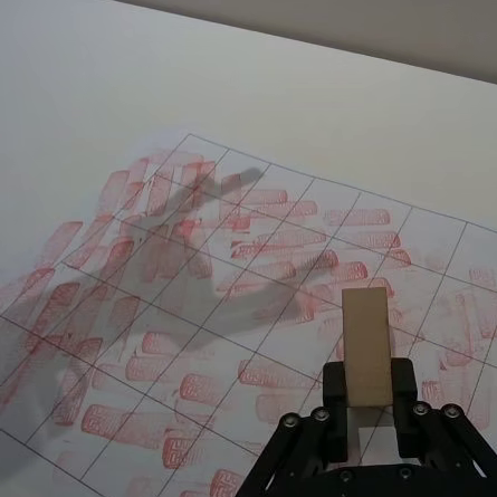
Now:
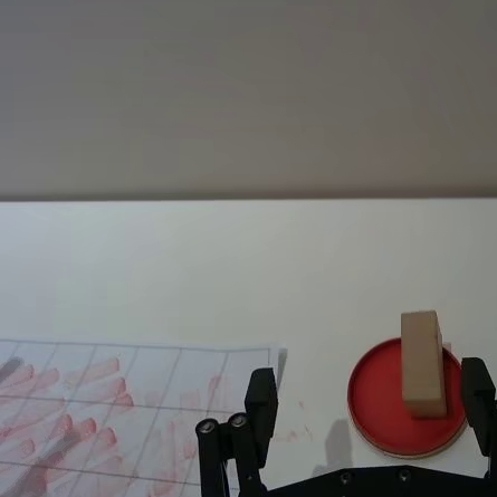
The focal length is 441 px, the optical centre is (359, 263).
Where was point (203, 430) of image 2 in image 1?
on the gripper
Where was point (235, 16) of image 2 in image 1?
out of view
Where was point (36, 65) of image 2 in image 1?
out of view
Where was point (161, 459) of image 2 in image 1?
[449, 329]
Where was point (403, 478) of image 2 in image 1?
on the gripper
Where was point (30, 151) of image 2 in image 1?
out of view
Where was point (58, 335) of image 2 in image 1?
[316, 169]
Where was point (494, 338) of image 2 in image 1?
out of view
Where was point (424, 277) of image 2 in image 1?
out of view
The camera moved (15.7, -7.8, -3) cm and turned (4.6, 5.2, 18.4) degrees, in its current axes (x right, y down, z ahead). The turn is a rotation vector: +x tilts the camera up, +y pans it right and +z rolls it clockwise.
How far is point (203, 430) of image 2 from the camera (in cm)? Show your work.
Same point in image 1: it moves with the camera, so can't triangulate
Depth ≈ 14.5 cm
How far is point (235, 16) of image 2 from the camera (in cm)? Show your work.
Same point in image 1: out of view, so can't triangulate
Depth ≈ 28.2 cm
